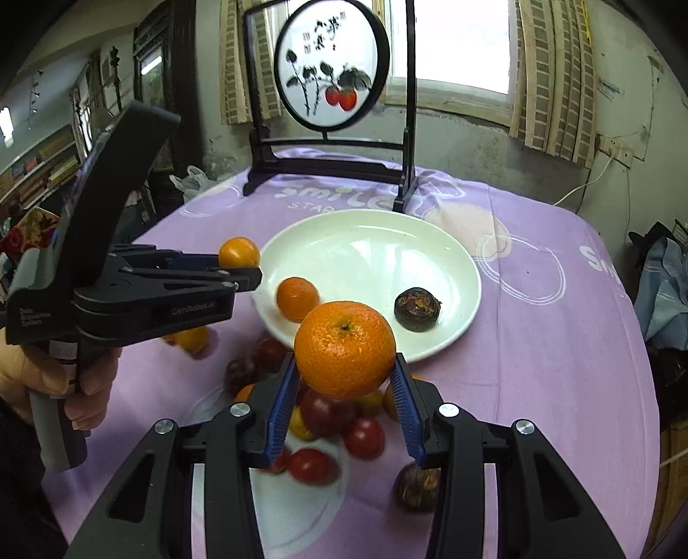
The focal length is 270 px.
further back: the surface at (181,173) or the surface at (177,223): surface at (181,173)
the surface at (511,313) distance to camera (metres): 0.26
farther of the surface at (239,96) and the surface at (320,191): surface at (239,96)
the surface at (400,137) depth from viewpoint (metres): 0.95
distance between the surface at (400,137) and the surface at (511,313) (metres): 0.96
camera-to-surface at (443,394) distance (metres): 0.21
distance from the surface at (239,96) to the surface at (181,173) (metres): 0.69
